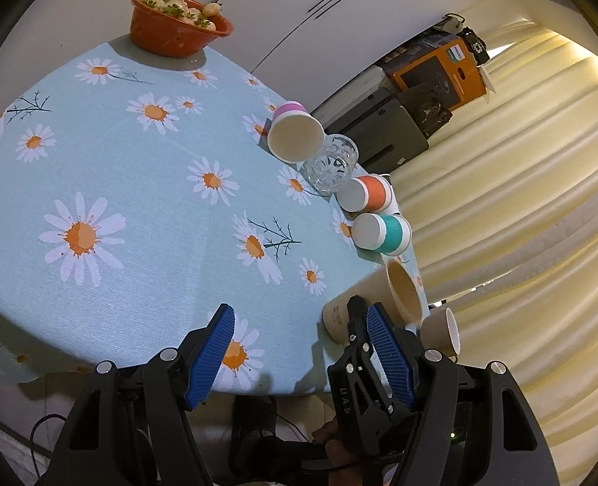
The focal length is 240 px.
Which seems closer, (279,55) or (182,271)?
(182,271)

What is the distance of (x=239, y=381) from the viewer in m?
0.149

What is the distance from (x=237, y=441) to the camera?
16.30 inches

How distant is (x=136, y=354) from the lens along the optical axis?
109mm

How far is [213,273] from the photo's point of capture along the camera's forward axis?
17.7cm

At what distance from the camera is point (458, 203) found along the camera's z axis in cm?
97.3

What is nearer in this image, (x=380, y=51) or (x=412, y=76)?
(x=412, y=76)

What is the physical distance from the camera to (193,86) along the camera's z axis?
9.93 inches

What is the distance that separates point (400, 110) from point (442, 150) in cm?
34.5

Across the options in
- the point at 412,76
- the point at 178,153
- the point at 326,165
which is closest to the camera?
the point at 178,153

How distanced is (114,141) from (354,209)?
0.337 m

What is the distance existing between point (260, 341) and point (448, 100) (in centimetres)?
161.2

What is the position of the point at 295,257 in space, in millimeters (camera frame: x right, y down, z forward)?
(-4, 15, 256)

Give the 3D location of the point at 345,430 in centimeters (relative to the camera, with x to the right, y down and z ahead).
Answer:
(3.4, 13.7, 13.5)

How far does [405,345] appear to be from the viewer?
8.2cm

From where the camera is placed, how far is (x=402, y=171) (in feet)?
4.170

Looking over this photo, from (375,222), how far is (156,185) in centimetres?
28.6

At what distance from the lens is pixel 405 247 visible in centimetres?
38.3

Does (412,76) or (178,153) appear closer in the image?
(178,153)

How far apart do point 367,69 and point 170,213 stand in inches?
64.53

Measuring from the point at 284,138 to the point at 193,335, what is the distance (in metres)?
0.273

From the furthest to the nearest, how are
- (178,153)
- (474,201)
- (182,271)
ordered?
(474,201) → (178,153) → (182,271)

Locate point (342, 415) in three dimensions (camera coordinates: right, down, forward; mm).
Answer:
(31, 125, 141)
